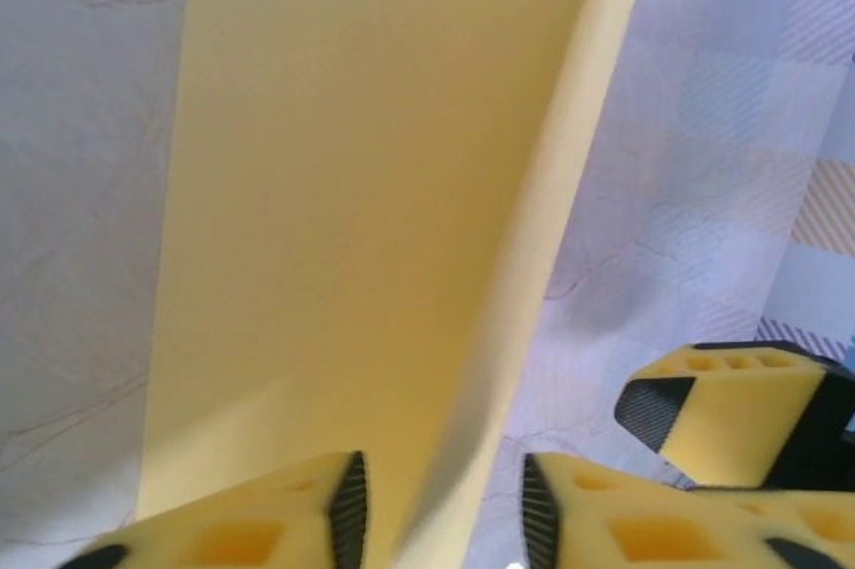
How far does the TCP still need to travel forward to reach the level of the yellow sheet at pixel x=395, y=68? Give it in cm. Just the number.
4.5

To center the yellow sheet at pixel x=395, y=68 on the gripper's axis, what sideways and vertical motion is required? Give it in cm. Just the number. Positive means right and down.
[-0.9, -5.8]

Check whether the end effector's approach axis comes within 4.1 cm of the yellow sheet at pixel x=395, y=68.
no

